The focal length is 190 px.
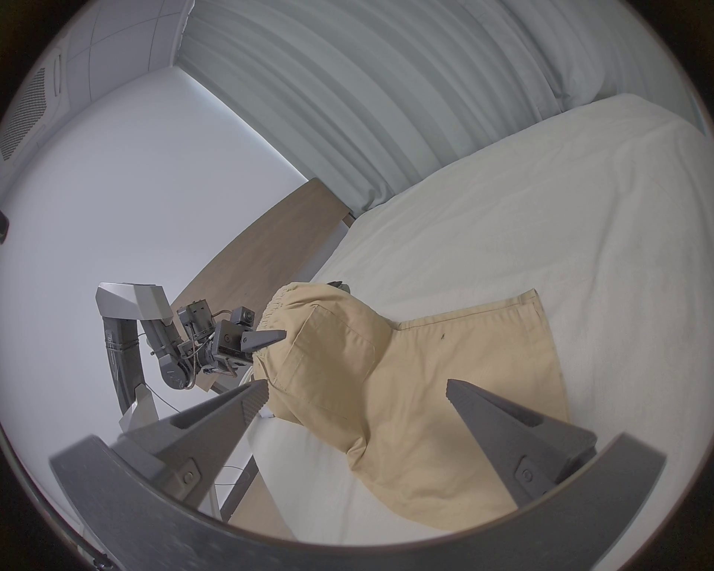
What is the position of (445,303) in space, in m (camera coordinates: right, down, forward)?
(0.154, 0.030, 0.315)

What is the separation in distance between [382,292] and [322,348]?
26.9cm

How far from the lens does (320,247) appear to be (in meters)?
1.26

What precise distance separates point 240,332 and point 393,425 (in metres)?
0.25

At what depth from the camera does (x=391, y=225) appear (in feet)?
2.66

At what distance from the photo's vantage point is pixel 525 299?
19.6 cm

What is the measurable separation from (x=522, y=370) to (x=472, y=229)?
1.093 ft

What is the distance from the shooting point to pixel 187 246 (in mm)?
814

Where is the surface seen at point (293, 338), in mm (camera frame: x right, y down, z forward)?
(-80, 66, 234)

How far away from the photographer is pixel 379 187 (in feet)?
4.06

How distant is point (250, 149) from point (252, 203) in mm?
491

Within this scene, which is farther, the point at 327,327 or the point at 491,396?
the point at 327,327

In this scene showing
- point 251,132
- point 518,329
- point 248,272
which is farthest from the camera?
point 251,132

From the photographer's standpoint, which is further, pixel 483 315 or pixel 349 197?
pixel 349 197

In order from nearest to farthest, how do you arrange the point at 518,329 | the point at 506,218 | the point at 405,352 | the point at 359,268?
the point at 518,329 < the point at 405,352 < the point at 506,218 < the point at 359,268

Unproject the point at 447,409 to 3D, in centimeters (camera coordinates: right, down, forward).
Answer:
(9.9, 13.4, 17.6)

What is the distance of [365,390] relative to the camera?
10.71 inches

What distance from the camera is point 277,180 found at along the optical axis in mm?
1217

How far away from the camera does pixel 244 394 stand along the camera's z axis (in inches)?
2.80

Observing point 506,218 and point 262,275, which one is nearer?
point 506,218

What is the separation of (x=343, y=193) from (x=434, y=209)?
885 mm

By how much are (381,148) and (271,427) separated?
1400mm

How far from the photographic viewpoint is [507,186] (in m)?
0.40
